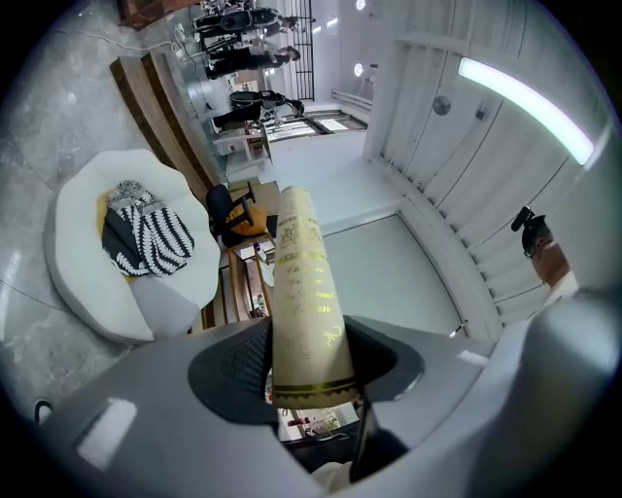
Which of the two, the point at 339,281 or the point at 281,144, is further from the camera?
the point at 281,144

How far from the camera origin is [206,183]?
1544 mm

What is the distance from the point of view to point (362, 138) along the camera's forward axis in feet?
9.309

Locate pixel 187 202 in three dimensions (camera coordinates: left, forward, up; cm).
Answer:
(73.4, 72.6, 26.4)

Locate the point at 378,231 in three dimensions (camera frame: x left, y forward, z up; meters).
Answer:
(-0.941, 1.833, 0.188)

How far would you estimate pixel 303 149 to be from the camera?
258.3 centimetres

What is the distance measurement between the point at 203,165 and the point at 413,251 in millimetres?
2826

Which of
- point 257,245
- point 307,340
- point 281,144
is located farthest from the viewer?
point 281,144

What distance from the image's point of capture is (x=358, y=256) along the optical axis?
167.7cm

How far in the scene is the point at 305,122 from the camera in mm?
4229

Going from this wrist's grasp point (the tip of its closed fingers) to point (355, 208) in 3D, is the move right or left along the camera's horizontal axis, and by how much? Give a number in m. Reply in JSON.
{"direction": "right", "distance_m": 0.586}

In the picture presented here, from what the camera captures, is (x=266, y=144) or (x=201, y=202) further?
(x=266, y=144)

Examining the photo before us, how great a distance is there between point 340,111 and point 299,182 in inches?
223.81

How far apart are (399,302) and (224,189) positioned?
2.180 meters

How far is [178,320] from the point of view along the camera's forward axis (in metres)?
0.529

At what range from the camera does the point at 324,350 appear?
0.074m

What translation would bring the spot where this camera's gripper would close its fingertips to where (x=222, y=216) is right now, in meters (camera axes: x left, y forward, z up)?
(0.713, 0.986, 0.298)

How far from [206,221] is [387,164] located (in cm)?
265.9

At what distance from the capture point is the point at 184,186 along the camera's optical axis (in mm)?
697

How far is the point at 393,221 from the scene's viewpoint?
6.273 ft

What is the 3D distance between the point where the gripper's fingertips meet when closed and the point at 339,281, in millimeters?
1508

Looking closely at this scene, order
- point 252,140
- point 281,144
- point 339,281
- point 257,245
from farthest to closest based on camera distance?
point 281,144
point 252,140
point 339,281
point 257,245

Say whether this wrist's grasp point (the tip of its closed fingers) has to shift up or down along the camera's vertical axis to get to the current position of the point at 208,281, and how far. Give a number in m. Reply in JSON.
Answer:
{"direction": "down", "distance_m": 0.154}

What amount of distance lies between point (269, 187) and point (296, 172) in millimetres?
539

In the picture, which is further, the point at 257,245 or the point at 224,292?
the point at 224,292

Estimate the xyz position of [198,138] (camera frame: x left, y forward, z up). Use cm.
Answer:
(130.9, 127.8, 129.4)

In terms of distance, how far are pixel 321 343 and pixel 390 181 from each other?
258.7 centimetres
